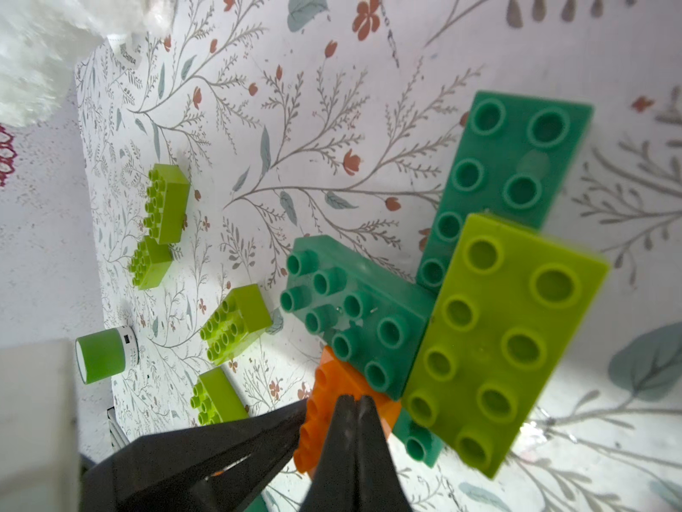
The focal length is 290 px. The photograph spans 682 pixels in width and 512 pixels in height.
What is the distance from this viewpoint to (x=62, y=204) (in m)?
0.565

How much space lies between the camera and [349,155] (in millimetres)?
145

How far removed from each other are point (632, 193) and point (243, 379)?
0.260 metres

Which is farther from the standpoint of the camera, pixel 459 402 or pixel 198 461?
pixel 198 461

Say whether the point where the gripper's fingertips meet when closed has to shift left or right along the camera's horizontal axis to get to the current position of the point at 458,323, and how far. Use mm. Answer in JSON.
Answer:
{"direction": "right", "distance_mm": 27}

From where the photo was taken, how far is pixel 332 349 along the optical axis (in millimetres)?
116

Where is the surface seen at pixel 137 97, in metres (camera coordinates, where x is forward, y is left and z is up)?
(0.331, 0.228, 0.167)

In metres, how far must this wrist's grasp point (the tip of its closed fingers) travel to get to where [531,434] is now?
0.068

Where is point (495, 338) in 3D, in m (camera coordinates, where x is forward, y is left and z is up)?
(0.073, -0.041, -0.020)

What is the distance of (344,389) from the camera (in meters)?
0.107

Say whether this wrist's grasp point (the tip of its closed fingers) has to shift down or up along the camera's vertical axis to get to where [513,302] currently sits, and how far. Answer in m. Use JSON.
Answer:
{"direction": "up", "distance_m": 0.038}

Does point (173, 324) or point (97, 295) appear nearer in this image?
point (173, 324)

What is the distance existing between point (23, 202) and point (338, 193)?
0.672 metres

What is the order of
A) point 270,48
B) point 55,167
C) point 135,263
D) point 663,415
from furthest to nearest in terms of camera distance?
point 55,167 → point 135,263 → point 270,48 → point 663,415

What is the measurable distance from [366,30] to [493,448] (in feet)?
0.521

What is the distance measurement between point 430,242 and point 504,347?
0.040m

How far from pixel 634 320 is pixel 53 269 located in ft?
2.596

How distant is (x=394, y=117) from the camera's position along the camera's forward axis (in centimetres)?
12.6

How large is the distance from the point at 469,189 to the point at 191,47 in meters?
0.263

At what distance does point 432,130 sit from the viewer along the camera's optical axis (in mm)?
116

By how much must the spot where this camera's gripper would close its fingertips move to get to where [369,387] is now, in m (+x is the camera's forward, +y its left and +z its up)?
(0.007, -0.005, 0.005)

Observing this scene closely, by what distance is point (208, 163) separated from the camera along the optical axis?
0.242 m

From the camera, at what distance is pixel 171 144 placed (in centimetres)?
28.4

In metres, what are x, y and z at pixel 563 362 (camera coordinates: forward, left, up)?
(0.095, -0.077, -0.034)

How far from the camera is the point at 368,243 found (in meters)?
0.145

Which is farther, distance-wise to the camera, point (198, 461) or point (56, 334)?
point (56, 334)

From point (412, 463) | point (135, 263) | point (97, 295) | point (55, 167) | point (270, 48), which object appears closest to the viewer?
point (412, 463)
